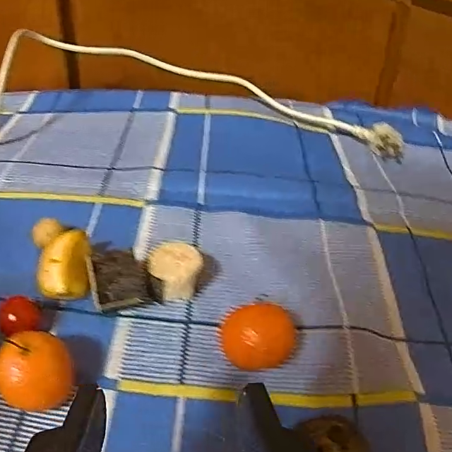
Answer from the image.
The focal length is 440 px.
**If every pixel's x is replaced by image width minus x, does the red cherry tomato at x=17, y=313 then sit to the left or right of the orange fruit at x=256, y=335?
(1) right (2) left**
1

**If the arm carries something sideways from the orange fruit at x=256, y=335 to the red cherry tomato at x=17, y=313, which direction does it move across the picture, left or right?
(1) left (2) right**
1

